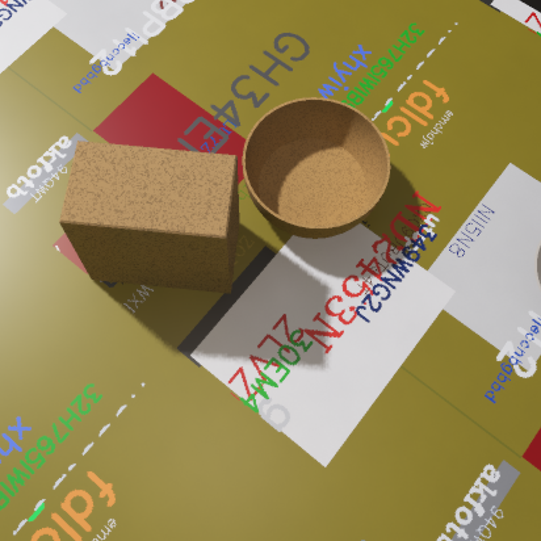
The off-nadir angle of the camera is 20 degrees.
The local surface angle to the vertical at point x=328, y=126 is 19 degrees.
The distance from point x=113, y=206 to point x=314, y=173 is 0.13m.
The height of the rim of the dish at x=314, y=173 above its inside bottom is 0.03m.
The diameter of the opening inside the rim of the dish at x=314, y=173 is 0.07m.
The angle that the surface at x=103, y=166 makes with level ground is 0 degrees.
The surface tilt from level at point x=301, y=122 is 73 degrees.
